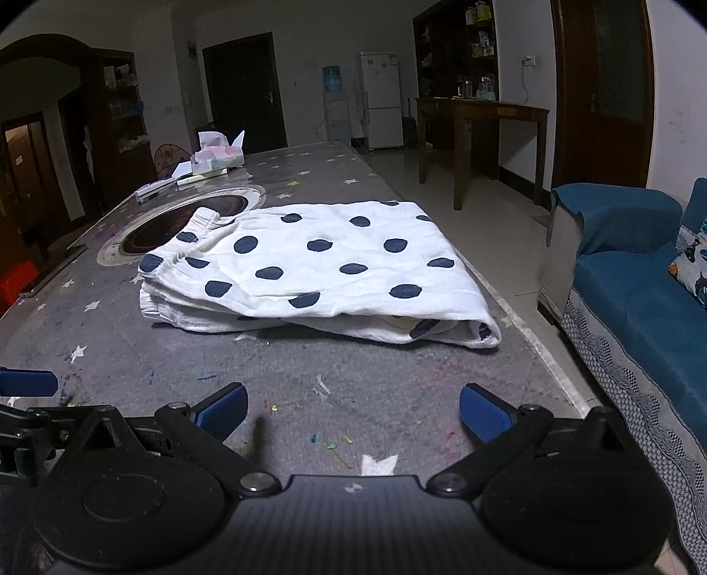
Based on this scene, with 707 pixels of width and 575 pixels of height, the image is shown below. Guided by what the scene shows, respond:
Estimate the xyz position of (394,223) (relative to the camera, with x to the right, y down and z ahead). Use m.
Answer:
(0.038, -0.076, 0.295)

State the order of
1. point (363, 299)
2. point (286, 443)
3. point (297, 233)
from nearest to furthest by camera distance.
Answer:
1. point (286, 443)
2. point (363, 299)
3. point (297, 233)

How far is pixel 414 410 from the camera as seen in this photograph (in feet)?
0.541

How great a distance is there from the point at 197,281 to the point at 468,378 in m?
0.190

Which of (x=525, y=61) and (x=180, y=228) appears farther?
(x=525, y=61)

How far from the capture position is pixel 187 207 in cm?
56.0

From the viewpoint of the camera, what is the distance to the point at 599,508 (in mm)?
37

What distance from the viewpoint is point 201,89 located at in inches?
142.83

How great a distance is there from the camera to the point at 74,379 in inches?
7.71

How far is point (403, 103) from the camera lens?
4014 millimetres

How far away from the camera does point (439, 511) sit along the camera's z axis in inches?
1.88

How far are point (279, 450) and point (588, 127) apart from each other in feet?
8.382

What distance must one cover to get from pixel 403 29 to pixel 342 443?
530.9cm

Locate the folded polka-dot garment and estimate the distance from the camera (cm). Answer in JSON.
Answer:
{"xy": [318, 270], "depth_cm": 24.1}

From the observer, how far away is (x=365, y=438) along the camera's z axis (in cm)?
15.4

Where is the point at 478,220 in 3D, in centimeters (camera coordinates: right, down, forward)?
(83.6, -56.9, 202.6)

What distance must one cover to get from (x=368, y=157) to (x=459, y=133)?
7.331 ft

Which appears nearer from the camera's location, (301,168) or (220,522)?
(220,522)
